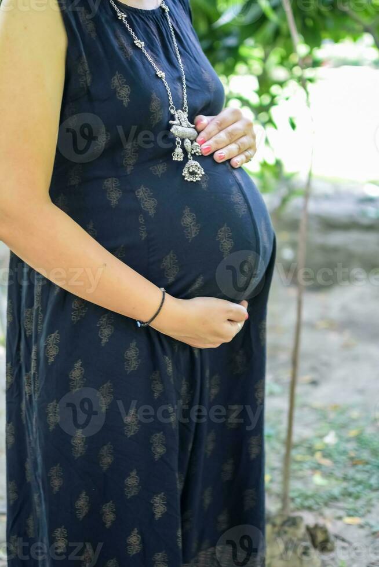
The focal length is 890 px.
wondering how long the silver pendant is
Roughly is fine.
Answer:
around 96 millimeters
